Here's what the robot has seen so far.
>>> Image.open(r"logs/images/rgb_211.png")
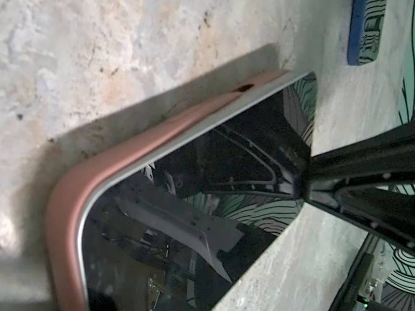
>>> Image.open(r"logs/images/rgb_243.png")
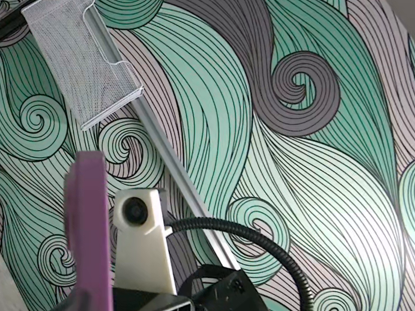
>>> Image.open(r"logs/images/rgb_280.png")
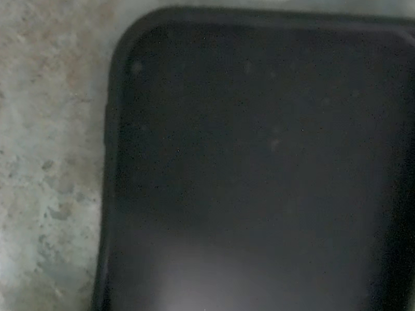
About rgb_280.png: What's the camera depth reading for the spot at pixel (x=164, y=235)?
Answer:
94 millimetres
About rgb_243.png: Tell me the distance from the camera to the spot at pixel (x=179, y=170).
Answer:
754 millimetres
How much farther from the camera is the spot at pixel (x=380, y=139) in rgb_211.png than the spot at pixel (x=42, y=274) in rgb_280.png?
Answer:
113 millimetres
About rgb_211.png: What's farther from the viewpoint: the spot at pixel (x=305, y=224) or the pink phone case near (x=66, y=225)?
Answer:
The spot at pixel (x=305, y=224)
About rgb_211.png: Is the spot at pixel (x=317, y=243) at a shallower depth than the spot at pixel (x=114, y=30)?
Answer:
No
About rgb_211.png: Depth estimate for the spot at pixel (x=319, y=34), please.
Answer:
247 millimetres
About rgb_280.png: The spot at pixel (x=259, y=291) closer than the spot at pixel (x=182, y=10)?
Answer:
No
